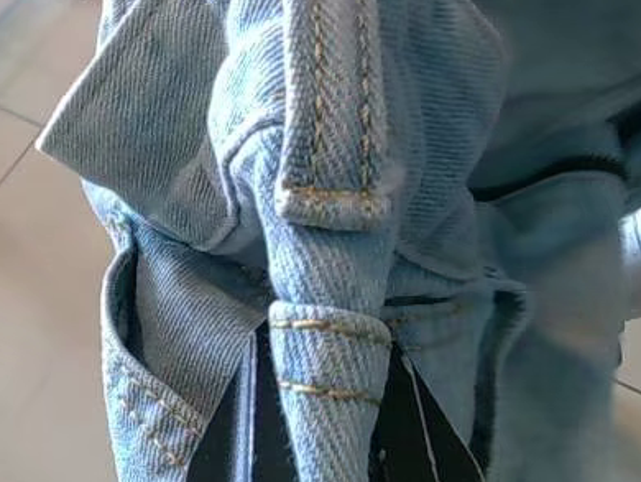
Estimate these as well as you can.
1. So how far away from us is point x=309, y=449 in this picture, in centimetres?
about 6.6 cm
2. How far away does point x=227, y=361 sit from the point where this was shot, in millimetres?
about 113 mm
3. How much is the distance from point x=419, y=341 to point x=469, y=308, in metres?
about 0.012 m
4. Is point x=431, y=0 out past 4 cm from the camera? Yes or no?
yes
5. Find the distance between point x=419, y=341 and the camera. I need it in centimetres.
about 12.2 cm
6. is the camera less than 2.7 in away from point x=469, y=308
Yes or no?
no
